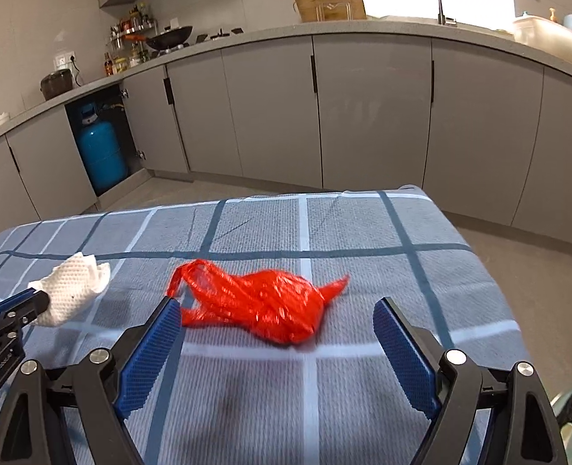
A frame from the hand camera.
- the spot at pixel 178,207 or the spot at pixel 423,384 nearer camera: spot at pixel 423,384
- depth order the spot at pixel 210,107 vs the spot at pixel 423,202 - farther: spot at pixel 210,107
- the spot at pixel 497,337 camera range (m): 0.162
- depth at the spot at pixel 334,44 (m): 0.795
